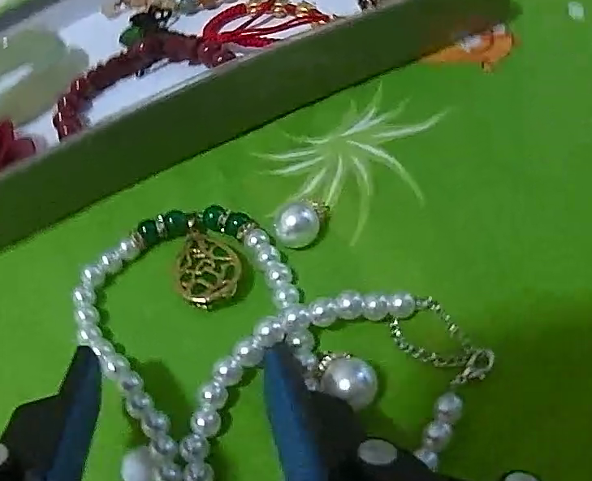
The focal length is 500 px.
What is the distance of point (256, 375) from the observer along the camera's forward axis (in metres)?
0.131

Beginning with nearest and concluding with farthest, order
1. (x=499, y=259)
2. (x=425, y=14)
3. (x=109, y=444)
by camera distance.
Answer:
(x=109, y=444), (x=499, y=259), (x=425, y=14)

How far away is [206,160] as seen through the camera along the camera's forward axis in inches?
7.12

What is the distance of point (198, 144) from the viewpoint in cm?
17.8

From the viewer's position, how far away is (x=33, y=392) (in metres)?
0.132

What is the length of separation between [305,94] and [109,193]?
0.271ft

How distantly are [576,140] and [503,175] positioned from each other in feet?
0.131

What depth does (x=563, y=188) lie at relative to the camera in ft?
0.512

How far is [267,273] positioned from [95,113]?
12.0cm

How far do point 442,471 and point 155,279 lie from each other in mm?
102

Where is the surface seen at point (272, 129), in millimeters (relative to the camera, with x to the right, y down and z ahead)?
(-8, -42, 186)

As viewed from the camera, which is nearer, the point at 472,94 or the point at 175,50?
the point at 472,94

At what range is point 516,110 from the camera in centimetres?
18.0

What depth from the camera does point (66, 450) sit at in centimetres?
7.9

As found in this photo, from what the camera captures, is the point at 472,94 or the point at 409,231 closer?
the point at 409,231

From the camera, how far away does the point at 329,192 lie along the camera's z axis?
16.5 centimetres

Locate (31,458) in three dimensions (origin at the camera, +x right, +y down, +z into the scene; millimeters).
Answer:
(-44, 38, 71)

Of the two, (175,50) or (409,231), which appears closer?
(409,231)

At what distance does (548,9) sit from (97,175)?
0.237 m

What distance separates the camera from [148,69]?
0.220 m

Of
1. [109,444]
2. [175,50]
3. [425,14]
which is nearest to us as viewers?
[109,444]

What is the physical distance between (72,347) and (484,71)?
19.1 cm

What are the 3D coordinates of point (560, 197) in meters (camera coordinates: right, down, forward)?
(0.092, -0.014, 0.154)
